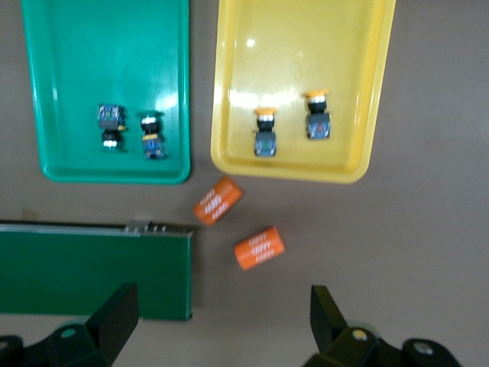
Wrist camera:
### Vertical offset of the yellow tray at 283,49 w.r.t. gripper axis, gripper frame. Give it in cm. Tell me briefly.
Should be 24.2cm up.

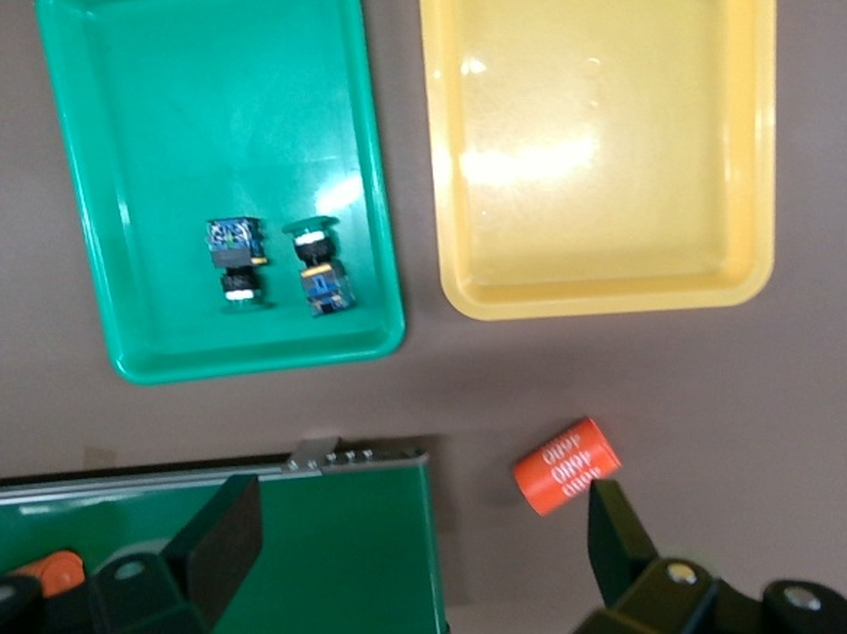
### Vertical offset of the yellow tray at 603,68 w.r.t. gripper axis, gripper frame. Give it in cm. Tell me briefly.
Should be 20.3cm up.

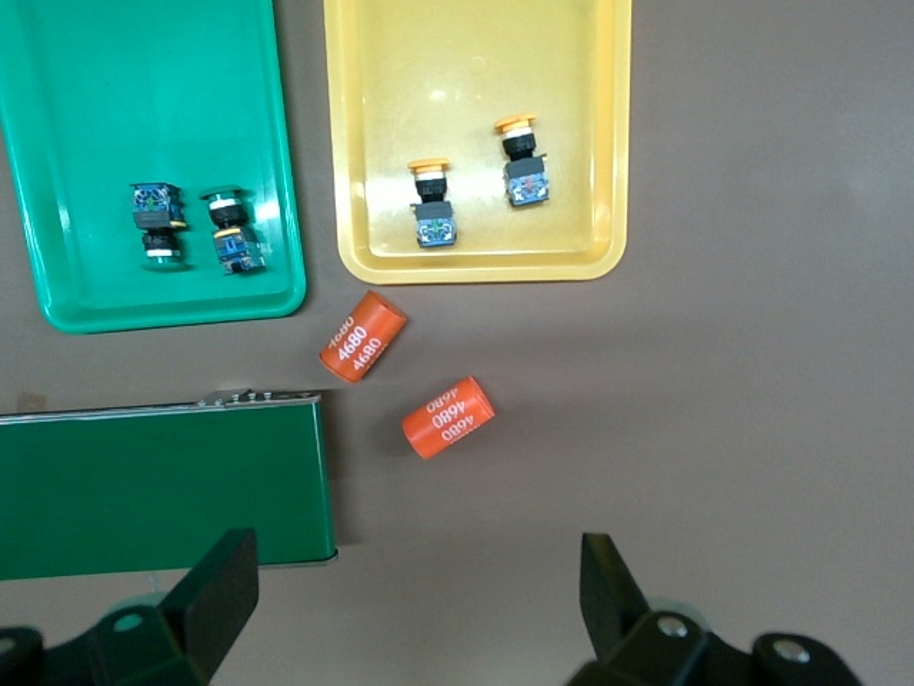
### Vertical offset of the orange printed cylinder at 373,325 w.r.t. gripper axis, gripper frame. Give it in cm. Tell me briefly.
Should be 3.8cm up.

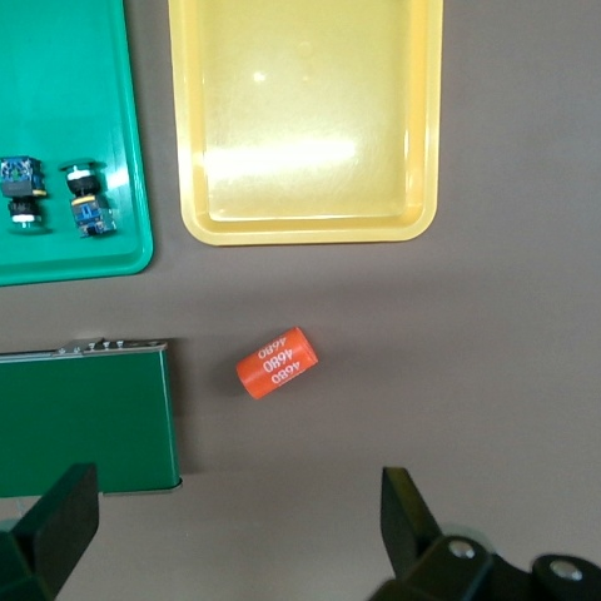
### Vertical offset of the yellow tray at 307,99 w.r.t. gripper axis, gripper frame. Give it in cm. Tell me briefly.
Should be 23.0cm up.

